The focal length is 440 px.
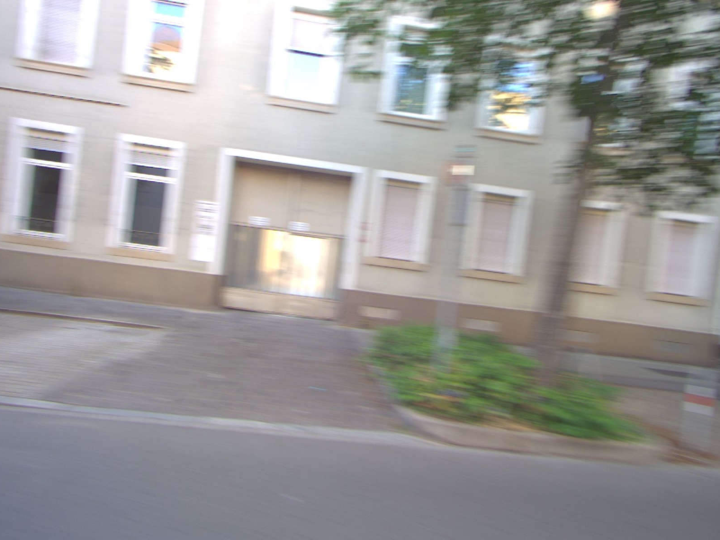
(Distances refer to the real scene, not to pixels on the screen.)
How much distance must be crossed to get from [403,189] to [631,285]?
645cm

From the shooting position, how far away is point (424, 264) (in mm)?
11169

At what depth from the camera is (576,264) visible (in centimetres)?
545

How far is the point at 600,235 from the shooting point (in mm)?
11901

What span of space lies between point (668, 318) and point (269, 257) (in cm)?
1055

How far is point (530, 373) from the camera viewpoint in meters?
5.31

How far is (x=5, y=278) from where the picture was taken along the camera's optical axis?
33.3 feet

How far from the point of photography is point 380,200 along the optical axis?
11069mm

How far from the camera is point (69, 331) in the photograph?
7277mm

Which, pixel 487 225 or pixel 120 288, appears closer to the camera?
pixel 120 288

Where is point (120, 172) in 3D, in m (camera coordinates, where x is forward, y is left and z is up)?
(10.45, 5.71, 2.25)

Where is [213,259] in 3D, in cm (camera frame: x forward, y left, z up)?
(1067, 354, 25)

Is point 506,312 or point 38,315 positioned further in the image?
point 506,312

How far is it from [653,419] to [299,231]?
823 centimetres

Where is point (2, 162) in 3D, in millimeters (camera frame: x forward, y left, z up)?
(10285, 8454, 2444)

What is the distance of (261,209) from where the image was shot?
1141cm

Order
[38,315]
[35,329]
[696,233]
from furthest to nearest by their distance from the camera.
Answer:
1. [696,233]
2. [38,315]
3. [35,329]

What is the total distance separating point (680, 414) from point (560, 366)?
324 cm

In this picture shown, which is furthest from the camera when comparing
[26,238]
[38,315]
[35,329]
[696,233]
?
[696,233]

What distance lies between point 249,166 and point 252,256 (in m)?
2.22

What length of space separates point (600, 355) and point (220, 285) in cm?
987

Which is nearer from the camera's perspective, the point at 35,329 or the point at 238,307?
the point at 35,329

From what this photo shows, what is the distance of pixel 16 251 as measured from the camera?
10.2 meters
